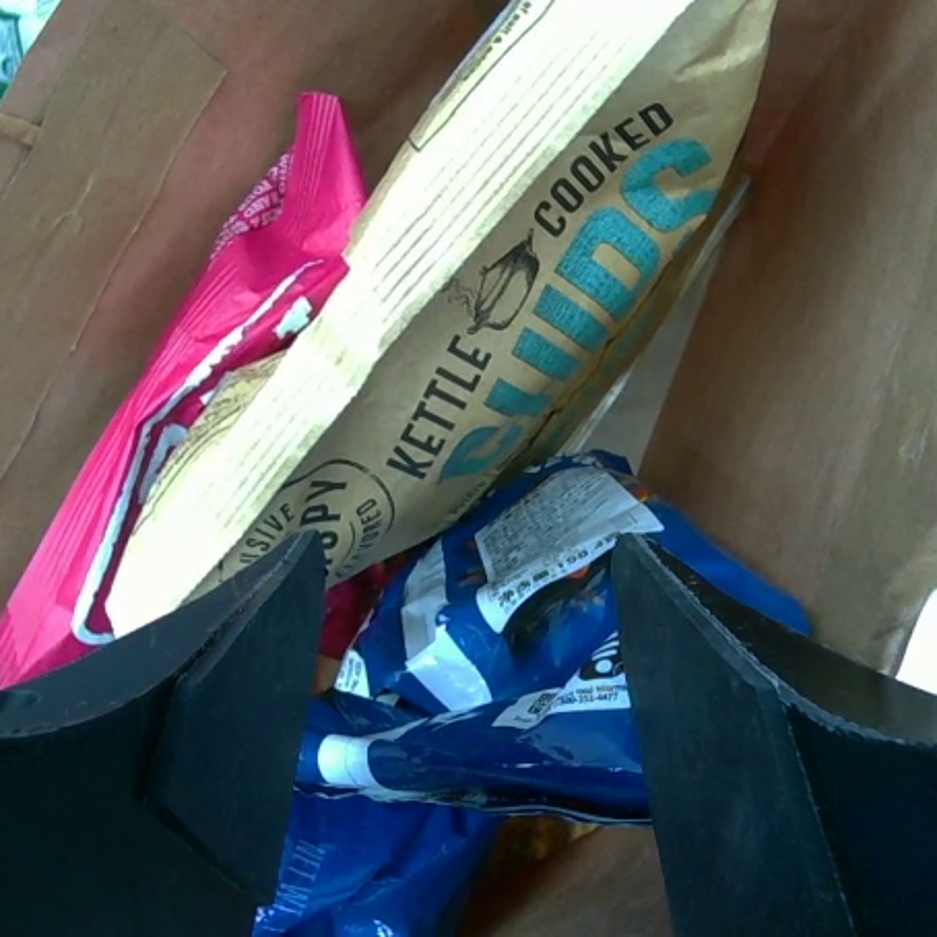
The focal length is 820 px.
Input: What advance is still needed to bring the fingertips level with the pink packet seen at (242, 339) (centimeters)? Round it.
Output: Along where the gripper points, the separation between its tips and the pink packet seen at (242, 339) is 9 cm.
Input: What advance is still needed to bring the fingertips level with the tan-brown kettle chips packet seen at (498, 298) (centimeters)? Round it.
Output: Along where the gripper points, the separation between its tips and the tan-brown kettle chips packet seen at (498, 298) is 6 cm.
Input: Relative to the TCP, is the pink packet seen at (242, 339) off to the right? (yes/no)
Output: no
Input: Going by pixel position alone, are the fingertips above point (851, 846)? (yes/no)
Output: Yes.
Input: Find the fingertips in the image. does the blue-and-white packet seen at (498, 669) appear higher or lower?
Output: In the image, the blue-and-white packet seen at (498, 669) appears lower than the fingertips.
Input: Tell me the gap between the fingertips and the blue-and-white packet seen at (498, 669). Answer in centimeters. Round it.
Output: From the end effector fingertips to the blue-and-white packet seen at (498, 669) it is 6 cm.
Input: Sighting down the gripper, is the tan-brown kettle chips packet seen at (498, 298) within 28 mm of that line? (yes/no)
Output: yes
